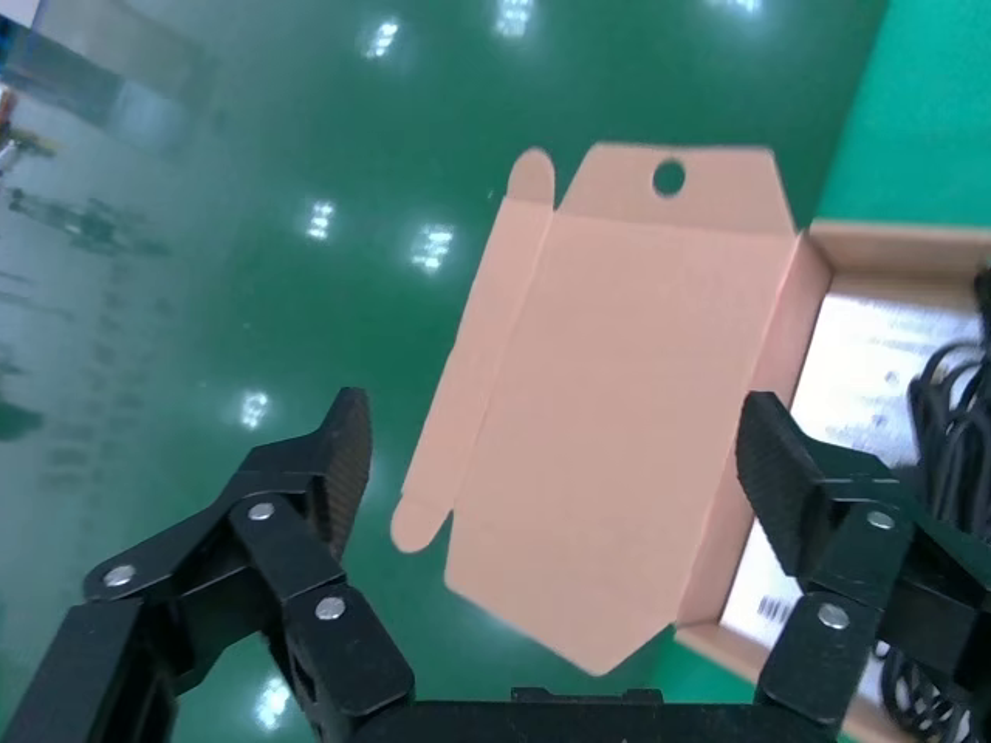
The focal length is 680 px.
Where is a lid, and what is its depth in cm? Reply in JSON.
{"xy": [635, 387], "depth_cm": 44.3}
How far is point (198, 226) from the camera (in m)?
0.964
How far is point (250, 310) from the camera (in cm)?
81.4
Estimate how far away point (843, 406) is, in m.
0.369
